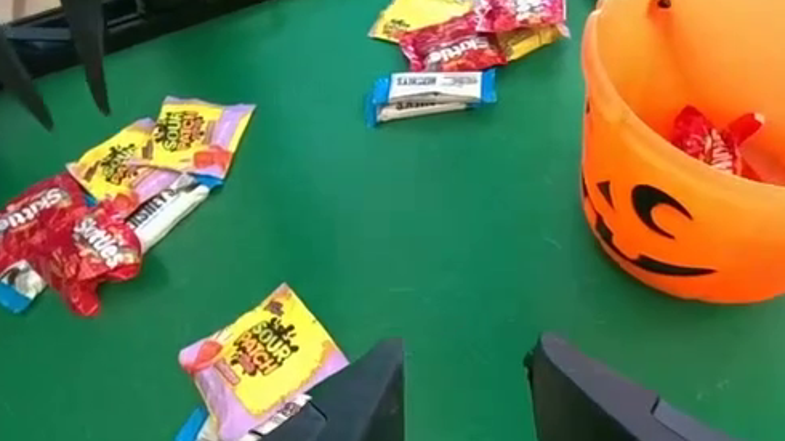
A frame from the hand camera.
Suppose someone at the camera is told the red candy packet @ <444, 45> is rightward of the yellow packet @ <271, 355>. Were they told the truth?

Yes.

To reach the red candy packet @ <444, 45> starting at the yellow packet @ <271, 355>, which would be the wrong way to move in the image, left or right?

Left.

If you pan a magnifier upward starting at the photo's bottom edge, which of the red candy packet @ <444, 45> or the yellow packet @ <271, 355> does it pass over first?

The yellow packet.

